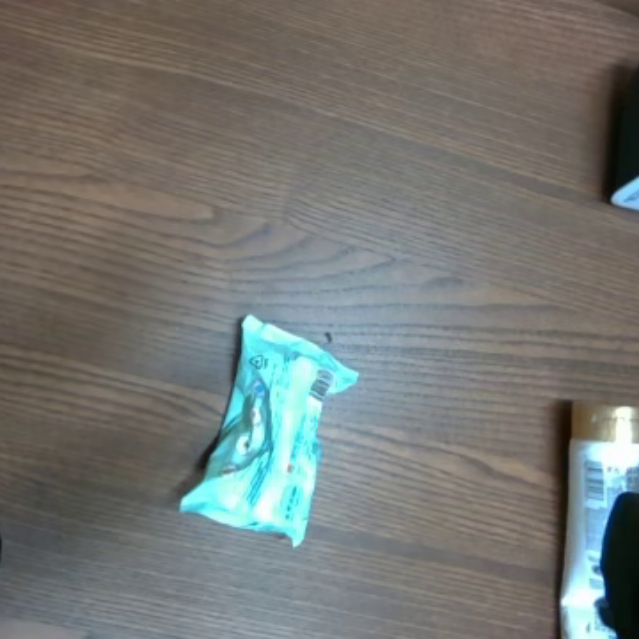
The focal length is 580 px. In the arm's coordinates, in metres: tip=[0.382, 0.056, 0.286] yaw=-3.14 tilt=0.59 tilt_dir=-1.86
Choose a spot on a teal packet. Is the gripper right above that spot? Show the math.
Teal packet: at (251, 496)
Where the gripper would land: (206, 419)
Offset right in the picture: about 0.027 m
Offset up in the picture: about -0.044 m
Picture right, in the arm's axes = (cos(yaw), sin(yaw)) = (cos(-3.14), sin(-3.14)) = (-1.000, -0.002)
Picture up, in the arm's axes = (-sin(yaw), cos(yaw)) = (0.002, -1.000)
Move = offset right * picture right + offset up * picture up = 0.027 * (-1.000, -0.002) + (-0.044) * (0.002, -1.000) = (-0.027, 0.044) m
New position = tip + move = (0.382, 0.056) + (-0.027, 0.044) = (0.355, 0.100) m
Distance to move = sqrt((-0.027)^2 + 0.044^2) = 0.052 m
Lined up (within 0.02 m)? 0.052 >= 0.02, so no
